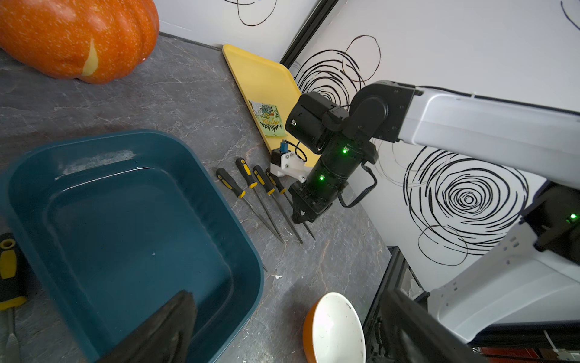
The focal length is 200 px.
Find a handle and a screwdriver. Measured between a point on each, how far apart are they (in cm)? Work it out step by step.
Handle: pixel (224, 177), depth: about 35.2 cm
Screwdriver: pixel (258, 171), depth: about 41.0 cm
Gap in the image plane: about 5.2 cm
Depth gap = 41.0 - 35.2 = 5.8 cm
Straight-line distance = sqrt(gap in the image plane^2 + depth gap^2) = sqrt(5.2^2 + 5.8^2) = 7.8 cm
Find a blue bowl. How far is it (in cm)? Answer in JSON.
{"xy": [127, 230], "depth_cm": 24.4}
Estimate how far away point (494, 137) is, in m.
0.21
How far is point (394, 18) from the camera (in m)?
0.55
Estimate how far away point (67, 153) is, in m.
0.20
